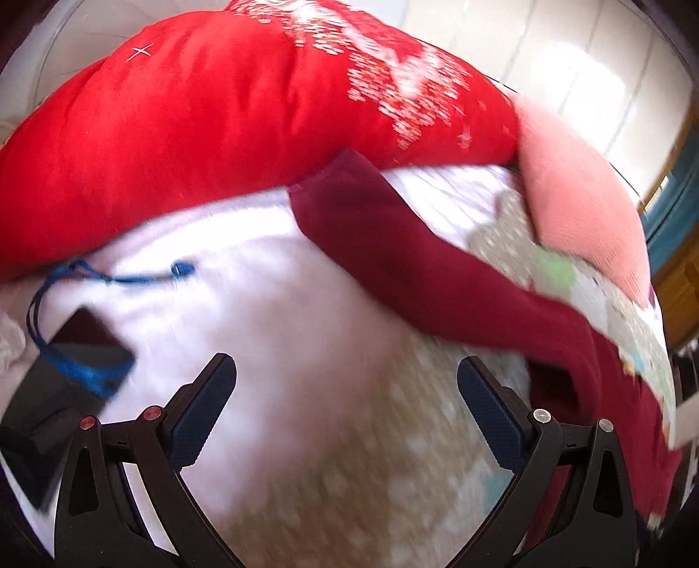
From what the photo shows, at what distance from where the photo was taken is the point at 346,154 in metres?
0.22

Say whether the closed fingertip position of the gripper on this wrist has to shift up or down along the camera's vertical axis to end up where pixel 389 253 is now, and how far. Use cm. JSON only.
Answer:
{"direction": "up", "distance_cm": 6.0}

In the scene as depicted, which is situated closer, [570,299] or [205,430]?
[205,430]

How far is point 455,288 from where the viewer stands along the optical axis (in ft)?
0.59

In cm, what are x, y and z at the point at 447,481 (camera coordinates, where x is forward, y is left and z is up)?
(12.8, -6.4, -12.2)

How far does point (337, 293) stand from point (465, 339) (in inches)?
3.94

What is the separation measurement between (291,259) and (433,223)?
165 millimetres

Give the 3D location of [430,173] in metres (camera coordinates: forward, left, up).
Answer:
(0.376, -0.129, 0.173)

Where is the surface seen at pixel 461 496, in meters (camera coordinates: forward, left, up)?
(0.122, -0.074, -0.135)

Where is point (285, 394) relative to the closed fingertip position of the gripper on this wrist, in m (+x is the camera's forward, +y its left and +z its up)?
(0.021, 0.037, -0.031)

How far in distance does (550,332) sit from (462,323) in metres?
0.07

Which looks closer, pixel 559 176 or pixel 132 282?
pixel 132 282

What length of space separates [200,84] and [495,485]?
13.47 inches

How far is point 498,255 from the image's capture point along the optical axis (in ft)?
0.92

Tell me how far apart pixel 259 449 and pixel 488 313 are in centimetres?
16.7

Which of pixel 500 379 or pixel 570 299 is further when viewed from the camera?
pixel 570 299

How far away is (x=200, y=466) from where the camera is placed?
110mm

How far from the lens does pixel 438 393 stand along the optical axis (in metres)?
0.16

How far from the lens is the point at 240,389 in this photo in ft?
0.48

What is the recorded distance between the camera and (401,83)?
21.1 centimetres

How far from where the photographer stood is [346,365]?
168 millimetres

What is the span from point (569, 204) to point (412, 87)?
0.957 ft

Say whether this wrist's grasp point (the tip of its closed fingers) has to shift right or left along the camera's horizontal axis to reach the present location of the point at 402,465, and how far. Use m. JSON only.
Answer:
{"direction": "right", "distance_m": 0.033}

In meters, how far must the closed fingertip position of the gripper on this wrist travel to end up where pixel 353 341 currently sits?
0.05

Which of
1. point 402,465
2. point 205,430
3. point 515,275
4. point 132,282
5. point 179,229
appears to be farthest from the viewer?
point 515,275

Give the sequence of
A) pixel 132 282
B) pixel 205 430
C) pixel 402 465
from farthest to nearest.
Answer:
pixel 132 282 → pixel 402 465 → pixel 205 430

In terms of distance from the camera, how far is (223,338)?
164 mm
